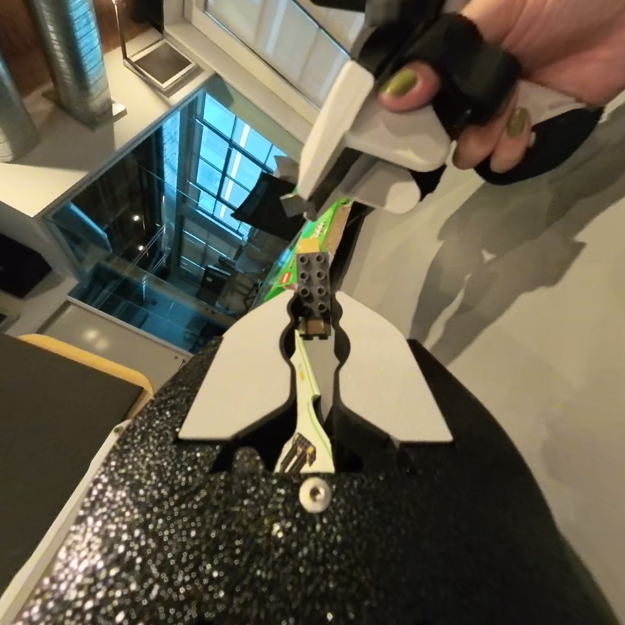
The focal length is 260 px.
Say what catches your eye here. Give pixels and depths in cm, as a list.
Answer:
- dark grey studded brick assembly (313, 282): 13.2 cm
- grey table (507, 338): 14.0 cm

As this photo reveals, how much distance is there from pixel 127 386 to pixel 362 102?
1.467 ft

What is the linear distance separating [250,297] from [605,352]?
14.102ft

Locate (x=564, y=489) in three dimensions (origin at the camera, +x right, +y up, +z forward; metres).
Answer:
(0.090, -0.063, 0.094)

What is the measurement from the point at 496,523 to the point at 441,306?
0.16m

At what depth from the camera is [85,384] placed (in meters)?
0.38

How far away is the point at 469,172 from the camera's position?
0.832 ft

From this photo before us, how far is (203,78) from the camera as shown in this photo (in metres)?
3.28

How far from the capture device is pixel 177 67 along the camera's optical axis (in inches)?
123.20

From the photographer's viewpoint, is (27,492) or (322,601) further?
(27,492)

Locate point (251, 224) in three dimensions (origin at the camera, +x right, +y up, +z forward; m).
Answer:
(-0.306, 0.445, 1.321)

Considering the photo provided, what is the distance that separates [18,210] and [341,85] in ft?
10.29

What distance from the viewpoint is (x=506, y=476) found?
0.186 ft

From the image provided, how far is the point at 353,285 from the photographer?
0.36 metres

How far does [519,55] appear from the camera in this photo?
0.379 feet

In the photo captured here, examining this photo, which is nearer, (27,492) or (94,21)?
(27,492)

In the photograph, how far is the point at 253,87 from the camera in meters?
3.53

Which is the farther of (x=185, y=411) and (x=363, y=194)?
(x=363, y=194)
